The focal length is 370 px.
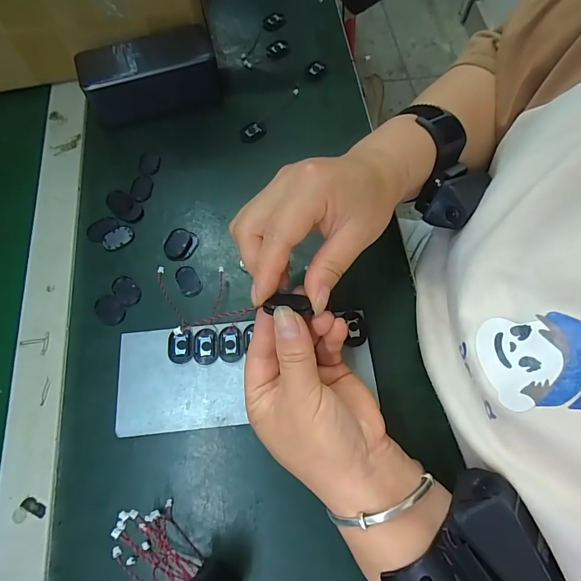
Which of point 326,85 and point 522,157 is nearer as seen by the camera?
point 522,157

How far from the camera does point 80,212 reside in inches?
13.41

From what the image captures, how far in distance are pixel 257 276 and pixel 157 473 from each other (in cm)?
17.0

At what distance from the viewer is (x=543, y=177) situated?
0.201 metres

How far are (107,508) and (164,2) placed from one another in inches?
17.26

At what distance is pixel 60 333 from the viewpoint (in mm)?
301

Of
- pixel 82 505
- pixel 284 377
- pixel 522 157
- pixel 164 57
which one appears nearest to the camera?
pixel 284 377

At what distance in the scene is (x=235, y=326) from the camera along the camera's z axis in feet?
0.977

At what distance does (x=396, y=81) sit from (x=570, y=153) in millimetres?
1489

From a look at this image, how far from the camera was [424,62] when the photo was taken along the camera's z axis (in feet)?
4.909

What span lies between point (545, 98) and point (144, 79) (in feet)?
1.090

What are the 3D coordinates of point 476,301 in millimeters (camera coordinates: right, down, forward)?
(113, 7, 223)

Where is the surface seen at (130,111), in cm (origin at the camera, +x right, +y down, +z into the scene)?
(-15.9, -17.8, 36.4)

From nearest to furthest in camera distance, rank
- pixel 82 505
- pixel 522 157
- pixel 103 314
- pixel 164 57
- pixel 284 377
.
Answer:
1. pixel 284 377
2. pixel 522 157
3. pixel 82 505
4. pixel 103 314
5. pixel 164 57

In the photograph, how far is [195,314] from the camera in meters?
0.304

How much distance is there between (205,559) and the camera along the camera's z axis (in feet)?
0.807

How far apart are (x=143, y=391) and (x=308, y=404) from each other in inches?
5.84

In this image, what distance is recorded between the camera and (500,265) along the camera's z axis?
216 mm

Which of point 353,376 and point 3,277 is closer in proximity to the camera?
point 353,376

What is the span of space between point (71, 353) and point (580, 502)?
332 millimetres

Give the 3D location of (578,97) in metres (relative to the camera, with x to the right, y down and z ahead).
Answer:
(0.161, -0.108, 0.204)

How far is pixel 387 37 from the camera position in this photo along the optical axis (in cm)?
157.9

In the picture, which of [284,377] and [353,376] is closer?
[284,377]
